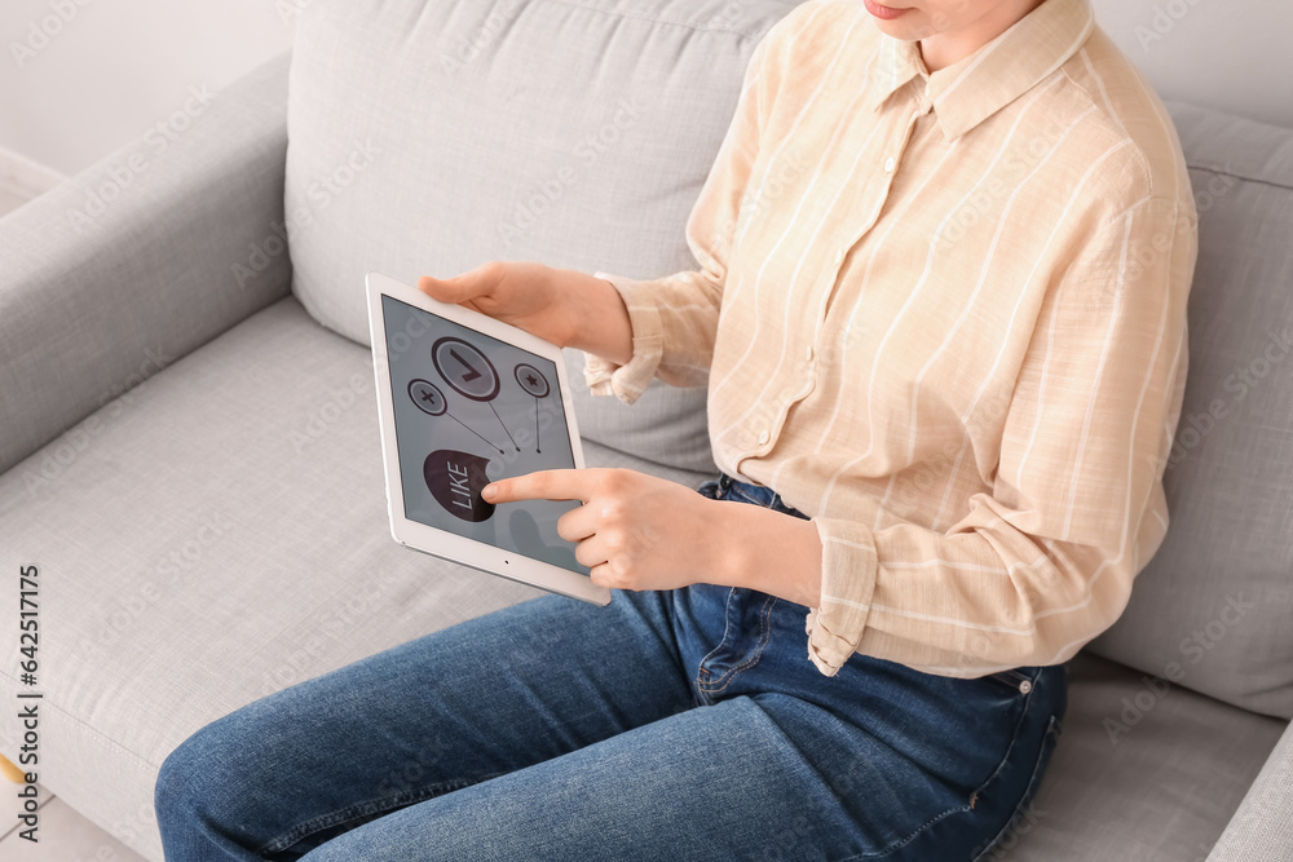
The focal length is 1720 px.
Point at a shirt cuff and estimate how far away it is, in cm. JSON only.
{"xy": [841, 593], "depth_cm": 123.3}
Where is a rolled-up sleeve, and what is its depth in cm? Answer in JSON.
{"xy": [1042, 480], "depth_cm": 121.2}
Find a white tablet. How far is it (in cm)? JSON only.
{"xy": [472, 436], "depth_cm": 129.5}
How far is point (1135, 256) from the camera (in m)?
1.186
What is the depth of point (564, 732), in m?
1.380
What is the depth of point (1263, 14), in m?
1.480
